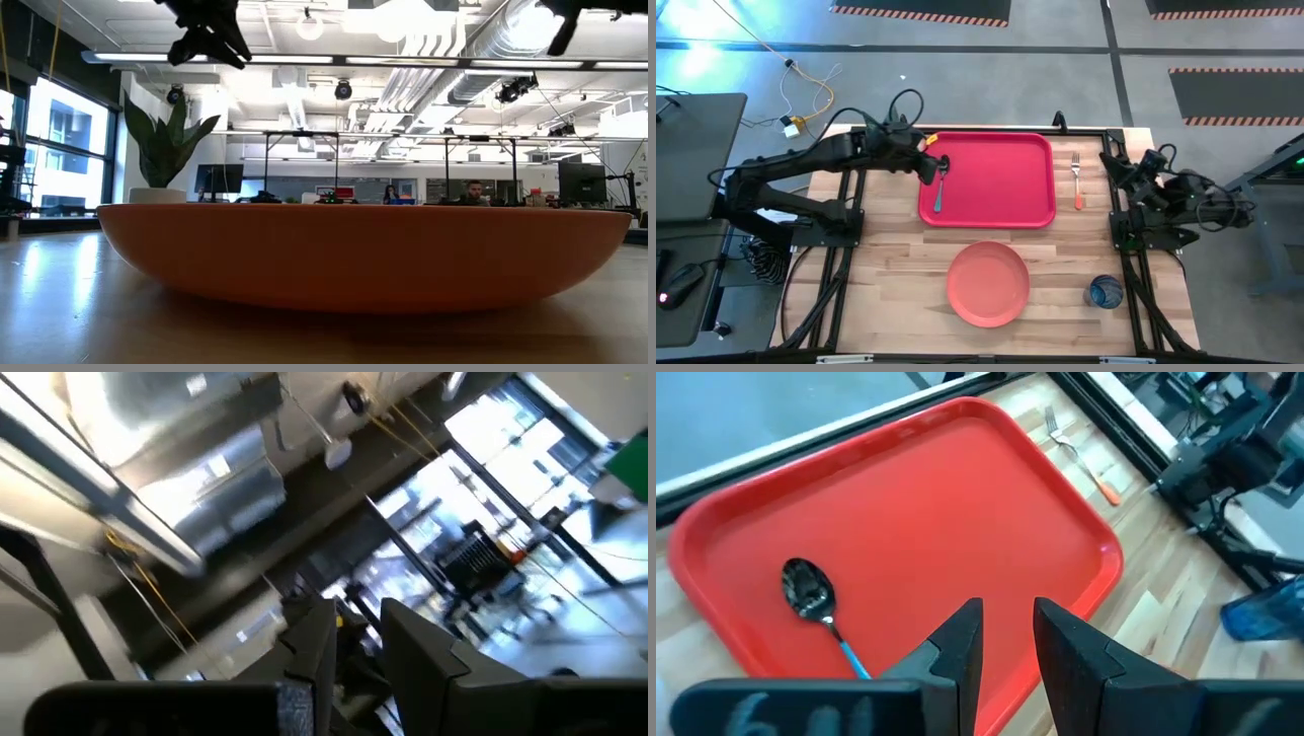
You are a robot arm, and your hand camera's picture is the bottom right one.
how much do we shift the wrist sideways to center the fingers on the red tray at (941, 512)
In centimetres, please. Just about 6.4 cm left.
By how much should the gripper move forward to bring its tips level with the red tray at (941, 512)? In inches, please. 12.6 in.
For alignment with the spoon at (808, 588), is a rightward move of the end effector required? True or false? False.
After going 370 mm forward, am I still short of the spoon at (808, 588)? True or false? False.
